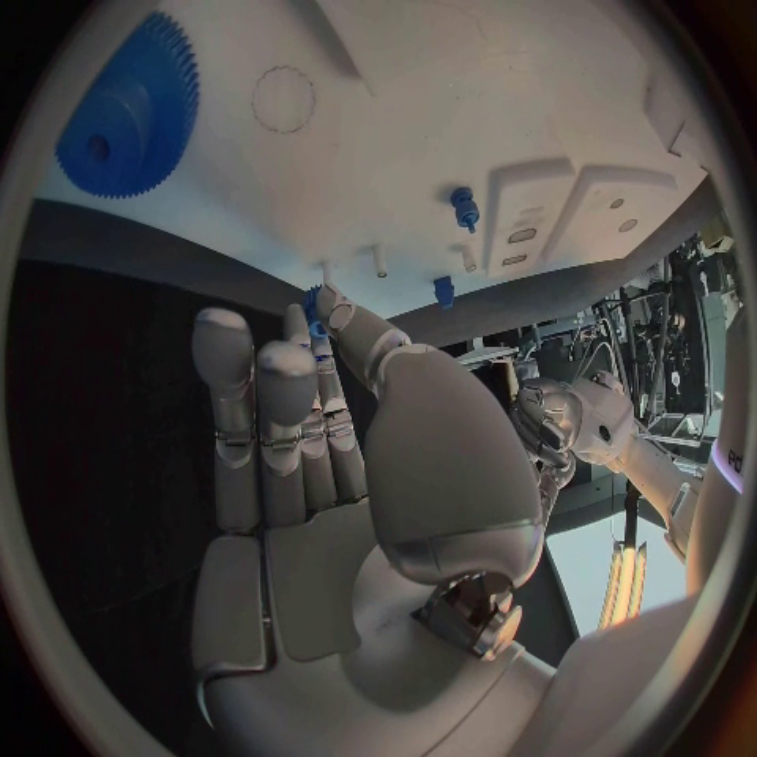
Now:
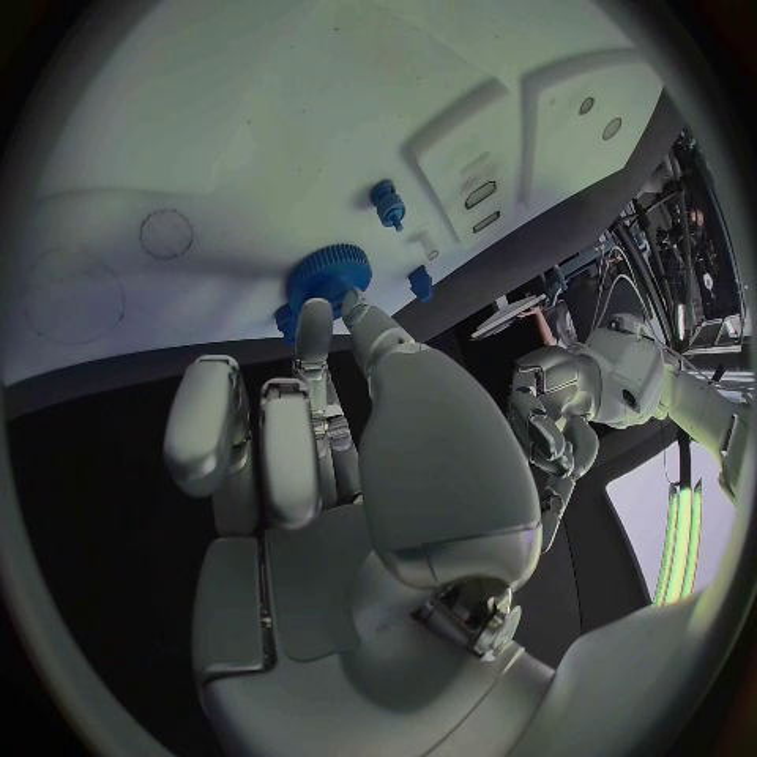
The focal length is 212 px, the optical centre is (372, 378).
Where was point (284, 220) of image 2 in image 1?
[383, 171]
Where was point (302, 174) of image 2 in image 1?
[421, 142]
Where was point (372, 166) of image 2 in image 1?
[466, 172]
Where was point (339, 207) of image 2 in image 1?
[426, 189]
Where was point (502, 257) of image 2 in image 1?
[505, 298]
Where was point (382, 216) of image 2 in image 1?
[459, 216]
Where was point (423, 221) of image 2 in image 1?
[471, 237]
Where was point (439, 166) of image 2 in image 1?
[510, 200]
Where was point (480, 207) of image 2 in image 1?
[516, 246]
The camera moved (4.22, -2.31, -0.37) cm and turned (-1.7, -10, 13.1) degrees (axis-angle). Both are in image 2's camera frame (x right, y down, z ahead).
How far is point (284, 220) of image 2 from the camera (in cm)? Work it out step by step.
In image 1: (383, 171)
Lens distortion: too large to triangulate
Estimated depth ≈ 8.4 cm
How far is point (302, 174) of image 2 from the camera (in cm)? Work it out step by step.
In image 1: (421, 142)
Lens distortion: too large to triangulate
Estimated depth ≈ 6.8 cm
